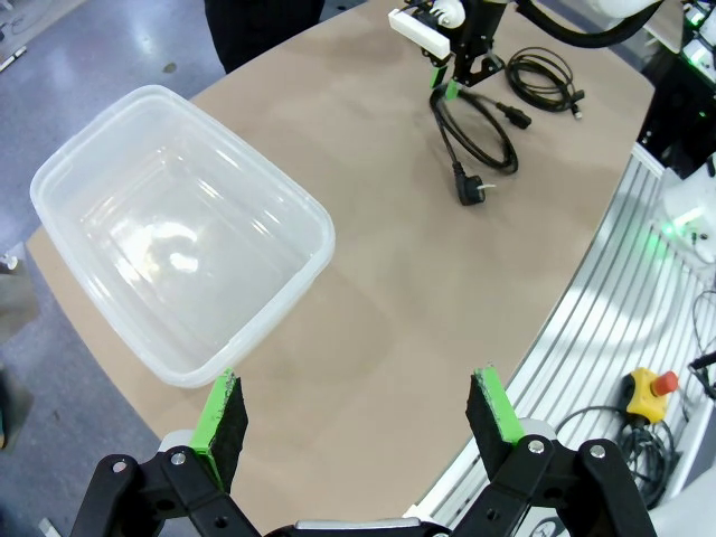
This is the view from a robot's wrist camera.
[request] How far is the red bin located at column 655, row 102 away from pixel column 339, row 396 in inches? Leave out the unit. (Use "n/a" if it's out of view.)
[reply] n/a
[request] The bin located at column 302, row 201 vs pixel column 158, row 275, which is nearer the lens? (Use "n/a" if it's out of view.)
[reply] bin located at column 302, row 201
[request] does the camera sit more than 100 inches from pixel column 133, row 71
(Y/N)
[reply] N.
